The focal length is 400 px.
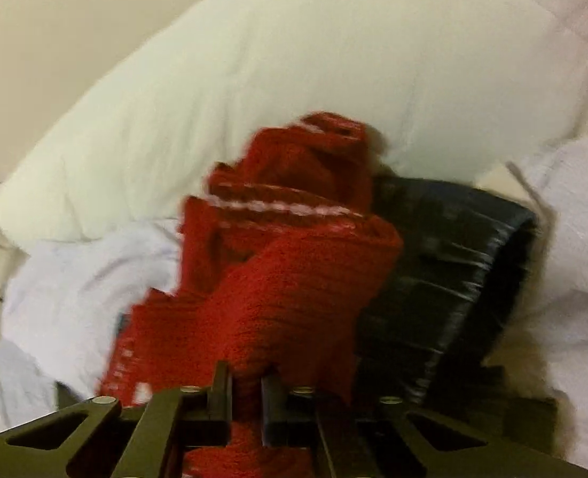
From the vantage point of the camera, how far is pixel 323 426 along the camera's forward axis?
77mm

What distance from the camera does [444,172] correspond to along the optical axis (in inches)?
12.64

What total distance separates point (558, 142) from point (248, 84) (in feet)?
0.900

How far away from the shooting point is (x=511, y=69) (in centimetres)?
24.9

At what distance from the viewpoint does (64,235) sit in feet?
2.459

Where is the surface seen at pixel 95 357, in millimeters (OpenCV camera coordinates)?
(-265, 156, 472)

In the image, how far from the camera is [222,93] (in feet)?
1.209

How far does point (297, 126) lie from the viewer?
33.2 centimetres

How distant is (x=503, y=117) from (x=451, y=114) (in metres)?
0.043

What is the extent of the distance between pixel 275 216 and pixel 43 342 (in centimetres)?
61.8

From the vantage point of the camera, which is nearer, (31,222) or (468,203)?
(468,203)

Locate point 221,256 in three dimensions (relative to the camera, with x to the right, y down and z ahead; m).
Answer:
(-0.051, 0.012, 0.281)

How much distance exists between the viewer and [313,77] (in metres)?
0.318

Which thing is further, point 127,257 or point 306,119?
point 127,257

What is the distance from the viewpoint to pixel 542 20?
0.714ft

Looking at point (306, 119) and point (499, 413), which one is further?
point (306, 119)

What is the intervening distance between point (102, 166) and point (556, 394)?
1.957ft

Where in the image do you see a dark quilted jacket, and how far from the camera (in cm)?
[451,281], 22.6 cm
